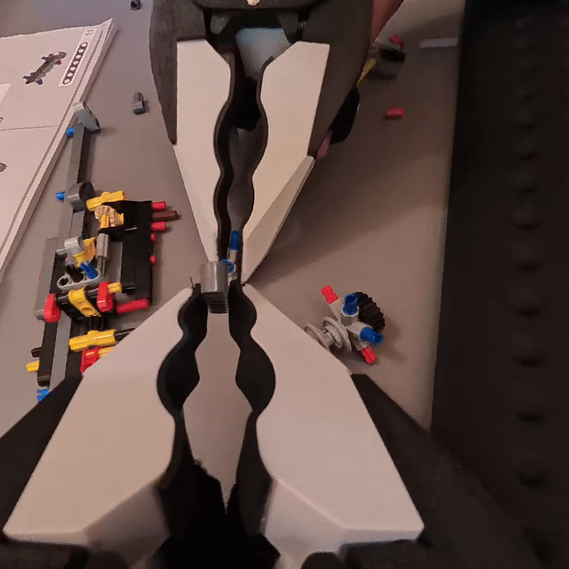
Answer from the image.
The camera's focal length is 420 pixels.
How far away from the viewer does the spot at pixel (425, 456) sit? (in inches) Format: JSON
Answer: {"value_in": 3.1}
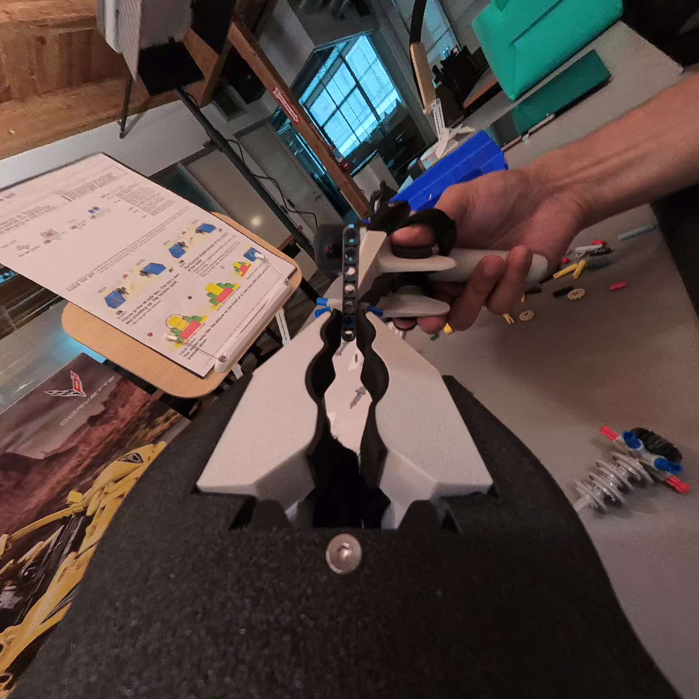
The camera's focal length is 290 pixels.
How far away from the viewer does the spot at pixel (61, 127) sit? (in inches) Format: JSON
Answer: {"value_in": 124.9}
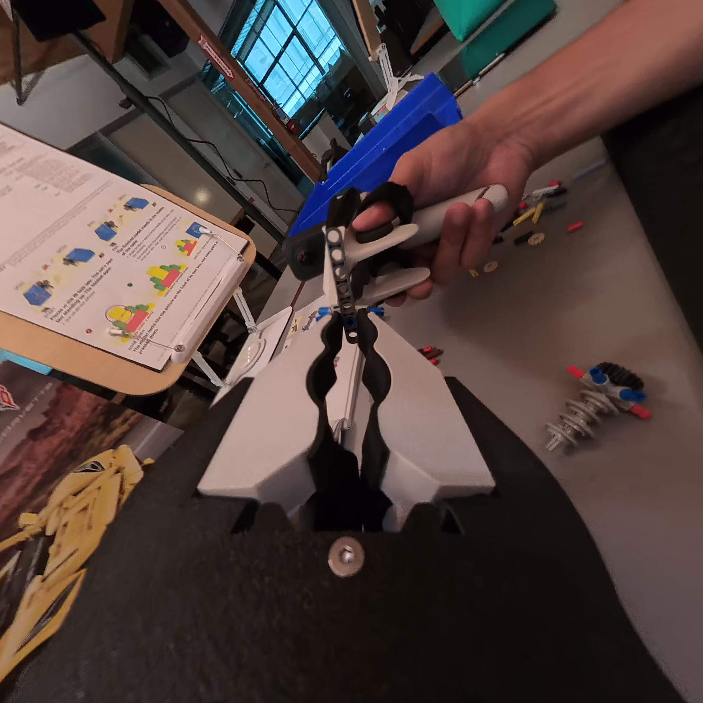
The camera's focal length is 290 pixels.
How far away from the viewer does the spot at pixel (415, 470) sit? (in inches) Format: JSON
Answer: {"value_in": 2.7}
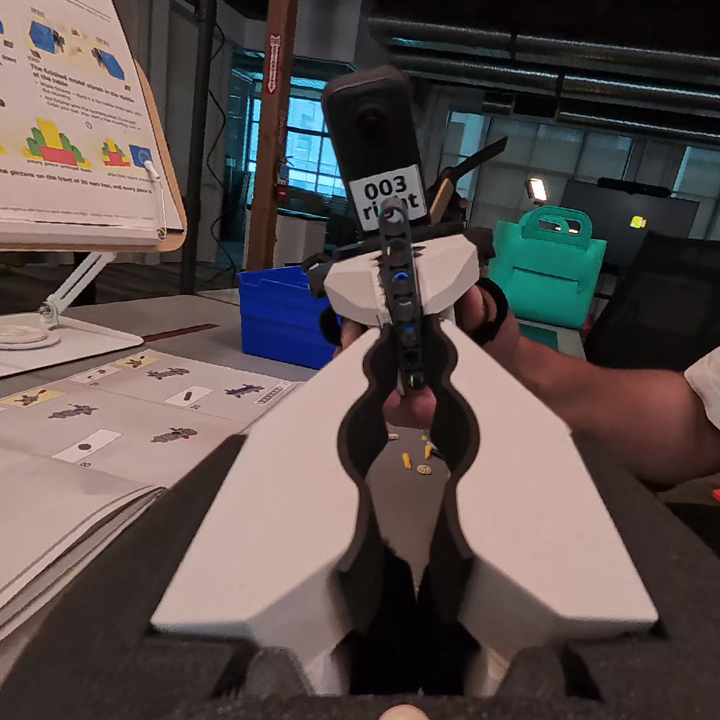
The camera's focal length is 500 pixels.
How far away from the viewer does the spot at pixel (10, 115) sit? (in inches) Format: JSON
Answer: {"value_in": 19.4}
